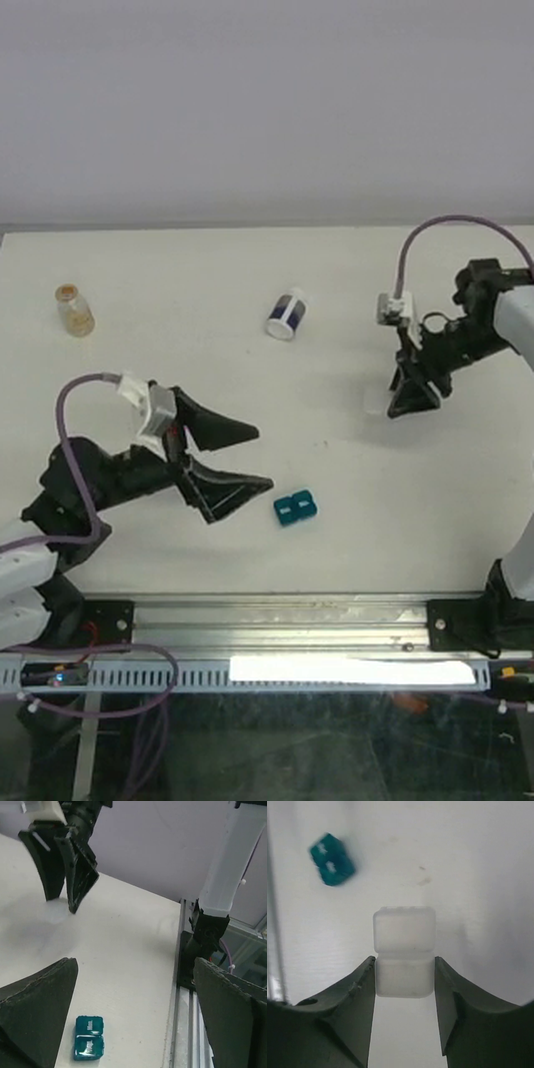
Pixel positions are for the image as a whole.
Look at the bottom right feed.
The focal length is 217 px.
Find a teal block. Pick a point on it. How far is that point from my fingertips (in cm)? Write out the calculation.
Where the fingertips would meet: at (405, 961), depth: about 14.9 cm
Teal block: at (332, 859), depth: about 26.7 cm
Ahead = object depth - fingertip depth = 26.7 - 14.9 = 11.8 cm
Right of the fingertips: about -9.2 cm
Down from the fingertips: about -11.2 cm
Distance = sqrt(ahead^2 + right^2 + down^2) = sqrt(11.8^2 + (-9.2)^2 + (-11.2)^2) = 18.7 cm
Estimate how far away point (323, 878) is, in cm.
27.0
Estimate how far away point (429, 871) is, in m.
0.249
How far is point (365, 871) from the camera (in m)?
0.278
